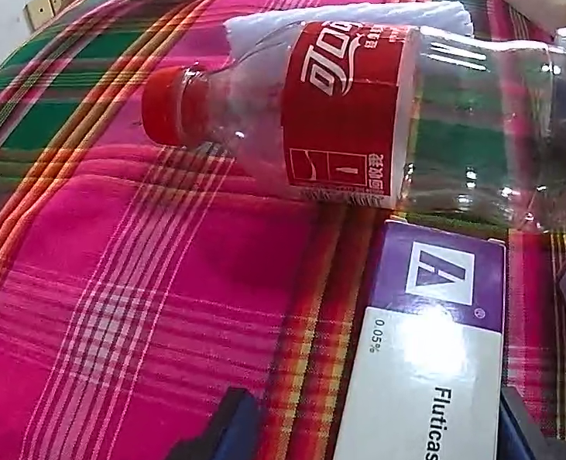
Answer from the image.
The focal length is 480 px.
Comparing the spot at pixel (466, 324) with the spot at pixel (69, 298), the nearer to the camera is the spot at pixel (466, 324).
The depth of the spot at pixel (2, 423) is 12.3cm.
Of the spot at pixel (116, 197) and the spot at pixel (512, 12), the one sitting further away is the spot at pixel (512, 12).
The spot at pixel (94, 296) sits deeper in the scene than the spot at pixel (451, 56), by 3.0cm.
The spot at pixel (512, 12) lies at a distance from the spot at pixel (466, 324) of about 24.6cm.
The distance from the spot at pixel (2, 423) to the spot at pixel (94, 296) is 5.3cm.
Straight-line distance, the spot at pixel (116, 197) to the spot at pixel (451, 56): 12.9cm.
